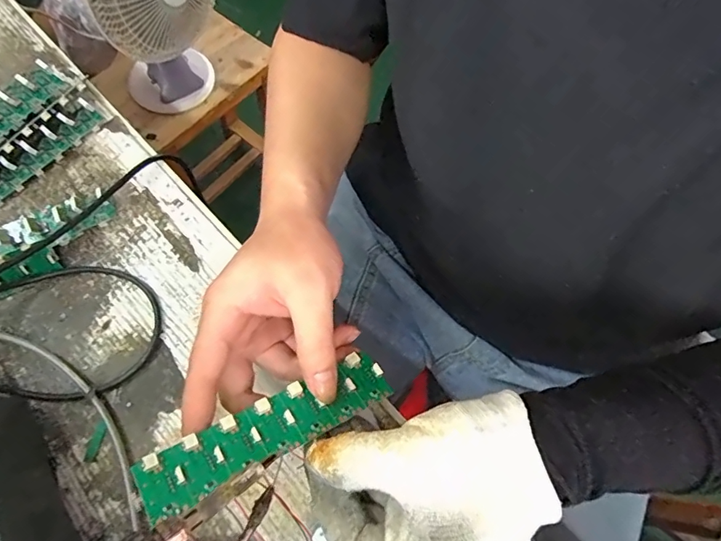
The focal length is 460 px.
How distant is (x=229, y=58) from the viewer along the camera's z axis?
830 mm

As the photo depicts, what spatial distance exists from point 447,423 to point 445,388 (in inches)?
12.20

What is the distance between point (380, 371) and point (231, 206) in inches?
33.11

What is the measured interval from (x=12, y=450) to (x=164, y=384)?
10.1cm

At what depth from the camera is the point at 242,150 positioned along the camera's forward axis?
3.589 ft

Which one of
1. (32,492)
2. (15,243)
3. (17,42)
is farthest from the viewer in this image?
(17,42)

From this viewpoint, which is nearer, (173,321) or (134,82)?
(173,321)

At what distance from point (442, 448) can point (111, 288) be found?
0.845 ft

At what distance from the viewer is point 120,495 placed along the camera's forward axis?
0.273 metres

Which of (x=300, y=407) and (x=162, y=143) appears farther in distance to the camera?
(x=162, y=143)

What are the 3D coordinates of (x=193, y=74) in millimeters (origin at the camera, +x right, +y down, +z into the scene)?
(-287, -336, 766)

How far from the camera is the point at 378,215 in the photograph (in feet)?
1.584

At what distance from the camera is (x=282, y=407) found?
24.4cm

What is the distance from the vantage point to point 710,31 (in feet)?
0.660

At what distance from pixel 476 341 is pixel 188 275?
256 millimetres

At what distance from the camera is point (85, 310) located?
317 mm

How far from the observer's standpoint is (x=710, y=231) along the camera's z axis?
0.257m

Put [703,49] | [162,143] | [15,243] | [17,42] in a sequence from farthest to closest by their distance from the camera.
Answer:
1. [162,143]
2. [17,42]
3. [15,243]
4. [703,49]

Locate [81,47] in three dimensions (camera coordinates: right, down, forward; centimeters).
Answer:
(-61.0, -48.8, 95.1)

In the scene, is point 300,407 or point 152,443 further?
point 152,443

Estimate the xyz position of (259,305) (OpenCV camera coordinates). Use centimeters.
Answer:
(-5.6, 1.9, 24.8)

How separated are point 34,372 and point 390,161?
0.368 m

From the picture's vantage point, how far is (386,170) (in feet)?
1.602
